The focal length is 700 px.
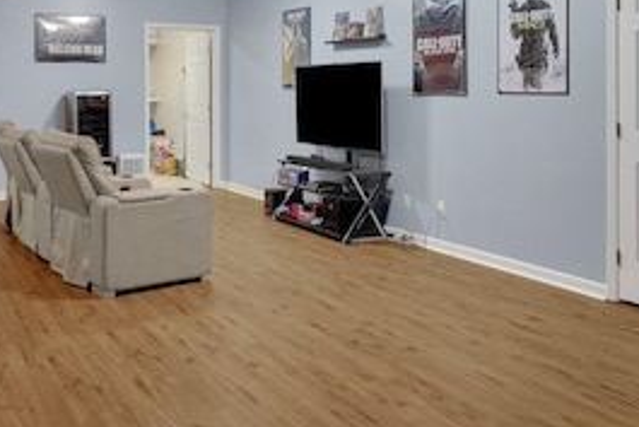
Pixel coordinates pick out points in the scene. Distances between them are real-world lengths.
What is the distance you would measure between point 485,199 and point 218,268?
6.76ft

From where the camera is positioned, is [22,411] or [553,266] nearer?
[22,411]

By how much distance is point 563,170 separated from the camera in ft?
16.5

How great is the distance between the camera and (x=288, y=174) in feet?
23.6

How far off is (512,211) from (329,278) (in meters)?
1.42

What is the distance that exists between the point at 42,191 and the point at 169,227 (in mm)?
1165

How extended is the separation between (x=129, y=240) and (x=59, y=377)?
4.37 ft

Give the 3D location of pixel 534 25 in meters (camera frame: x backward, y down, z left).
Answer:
(-5.05, -1.32, -1.44)

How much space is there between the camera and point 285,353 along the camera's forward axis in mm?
3637

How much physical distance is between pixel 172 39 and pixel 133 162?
3.14 m

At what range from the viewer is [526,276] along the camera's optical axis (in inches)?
211

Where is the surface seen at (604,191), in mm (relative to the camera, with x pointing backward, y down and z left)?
(-4818, -179, -1706)

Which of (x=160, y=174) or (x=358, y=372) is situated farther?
(x=160, y=174)

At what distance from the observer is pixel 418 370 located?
3.56 metres

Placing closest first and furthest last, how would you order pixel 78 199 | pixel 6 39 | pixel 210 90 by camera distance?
1. pixel 78 199
2. pixel 6 39
3. pixel 210 90

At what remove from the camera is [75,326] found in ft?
12.4

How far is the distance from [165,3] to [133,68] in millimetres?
932

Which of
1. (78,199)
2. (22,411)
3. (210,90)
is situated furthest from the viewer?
(210,90)

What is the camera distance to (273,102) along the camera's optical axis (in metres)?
8.00

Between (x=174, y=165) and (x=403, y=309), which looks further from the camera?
(x=174, y=165)

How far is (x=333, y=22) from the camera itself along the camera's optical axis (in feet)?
22.4

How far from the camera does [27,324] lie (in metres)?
3.74

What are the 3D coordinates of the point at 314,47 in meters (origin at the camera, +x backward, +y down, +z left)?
(-7.17, -1.73, 0.07)
